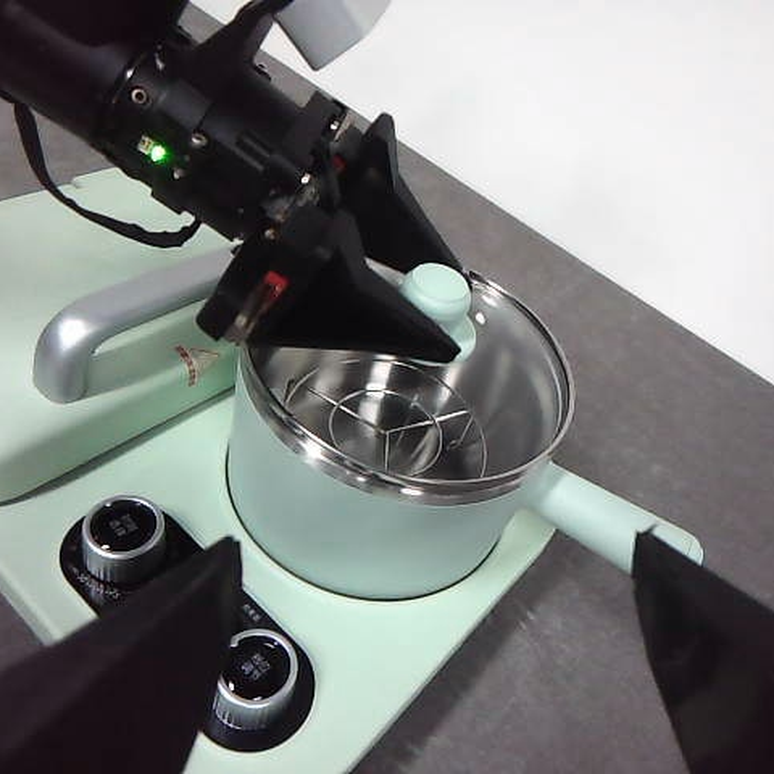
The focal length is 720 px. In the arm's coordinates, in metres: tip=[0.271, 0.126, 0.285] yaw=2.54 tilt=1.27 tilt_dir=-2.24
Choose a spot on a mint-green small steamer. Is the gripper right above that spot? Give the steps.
Mint-green small steamer: at (342, 518)
Spot straight below the gripper: below the picture
Offset right in the picture: about -0.007 m
Offset up in the picture: about 0.123 m
Picture right, in the arm's axes = (cos(yaw), sin(yaw)) = (cos(2.54), sin(2.54)) = (-0.824, 0.566)
Picture up, in the arm's axes = (-sin(yaw), cos(yaw)) = (-0.566, -0.824)
Move = offset right * picture right + offset up * picture up = -0.007 * (-0.824, 0.566) + 0.123 * (-0.566, -0.824) = (-0.064, -0.105) m
New position = tip + move = (0.271, 0.126) + (-0.064, -0.105) = (0.207, 0.021) m
Distance to move = sqrt((-0.064)^2 + (-0.105)^2) = 0.123 m
Lined up (within 0.02 m)? 0.123 >= 0.02, so no
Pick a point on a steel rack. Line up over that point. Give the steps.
Steel rack: at (391, 424)
Spot straight below the gripper: below the picture
Offset right in the picture: about 0.015 m
Offset up in the picture: about 0.219 m
Picture right, in the arm's axes = (cos(yaw), sin(yaw)) = (cos(2.54), sin(2.54)) = (-0.824, 0.566)
Picture up, in the arm's axes = (-sin(yaw), cos(yaw)) = (-0.566, -0.824)
Move = offset right * picture right + offset up * picture up = 0.015 * (-0.824, 0.566) + 0.219 * (-0.566, -0.824) = (-0.136, -0.172) m
New position = tip + move = (0.271, 0.126) + (-0.136, -0.172) = (0.135, -0.046) m
Distance to move = sqrt((-0.136)^2 + (-0.172)^2) = 0.219 m
Lined up before the move (within 0.02 m)? 0.219 >= 0.02, so no
